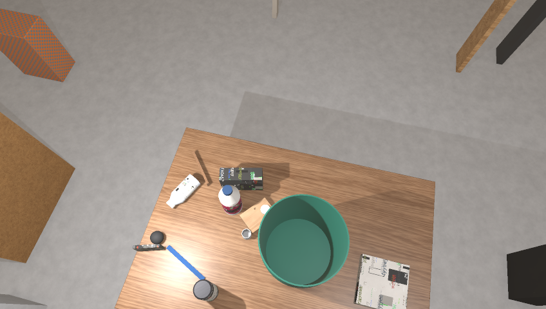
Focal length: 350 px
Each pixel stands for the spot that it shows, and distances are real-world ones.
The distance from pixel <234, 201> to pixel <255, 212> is 12 centimetres.
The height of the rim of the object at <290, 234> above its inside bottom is 20 centimetres.
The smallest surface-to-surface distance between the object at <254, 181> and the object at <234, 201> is 2 centimetres.
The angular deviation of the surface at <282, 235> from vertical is 90°.
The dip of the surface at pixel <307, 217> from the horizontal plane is 81°.
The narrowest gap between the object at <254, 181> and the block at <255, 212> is 3 centimetres.
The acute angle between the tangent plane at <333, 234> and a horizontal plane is 84°.
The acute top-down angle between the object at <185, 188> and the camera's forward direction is 39°.
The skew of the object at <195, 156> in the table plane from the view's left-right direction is 63°.
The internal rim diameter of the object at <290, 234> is 24 centimetres.
